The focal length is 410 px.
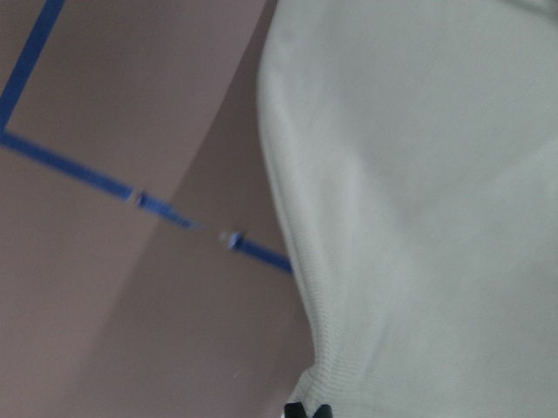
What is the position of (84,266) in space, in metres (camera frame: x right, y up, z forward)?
(-0.132, -0.038, 0.275)

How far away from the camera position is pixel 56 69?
25.8cm

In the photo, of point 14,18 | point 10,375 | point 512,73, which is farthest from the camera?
point 512,73

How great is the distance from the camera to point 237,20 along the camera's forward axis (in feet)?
0.91

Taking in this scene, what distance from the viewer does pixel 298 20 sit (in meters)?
0.29

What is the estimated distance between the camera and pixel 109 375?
28.7 centimetres

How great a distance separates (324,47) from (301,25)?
2.2cm

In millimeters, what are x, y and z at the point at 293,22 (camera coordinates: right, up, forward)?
(10, 133, 285)

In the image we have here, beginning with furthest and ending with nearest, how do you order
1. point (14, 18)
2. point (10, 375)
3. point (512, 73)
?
point (512, 73)
point (10, 375)
point (14, 18)

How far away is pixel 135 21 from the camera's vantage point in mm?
264

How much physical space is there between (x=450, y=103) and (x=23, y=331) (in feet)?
1.11

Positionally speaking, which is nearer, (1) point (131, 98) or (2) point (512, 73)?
(1) point (131, 98)

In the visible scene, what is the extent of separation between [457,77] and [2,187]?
0.33 metres

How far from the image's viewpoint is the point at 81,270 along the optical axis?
275 mm

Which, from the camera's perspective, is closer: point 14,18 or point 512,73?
point 14,18

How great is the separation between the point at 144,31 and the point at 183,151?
0.265 ft

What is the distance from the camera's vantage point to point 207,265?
293mm

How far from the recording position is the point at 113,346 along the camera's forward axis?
0.936ft

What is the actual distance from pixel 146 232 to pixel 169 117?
0.264 feet

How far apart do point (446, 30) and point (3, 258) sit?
352mm

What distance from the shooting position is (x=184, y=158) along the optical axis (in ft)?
0.92

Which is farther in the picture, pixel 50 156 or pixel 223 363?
pixel 223 363

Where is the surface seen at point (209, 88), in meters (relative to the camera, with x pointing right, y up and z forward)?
(-0.048, 0.085, 0.280)
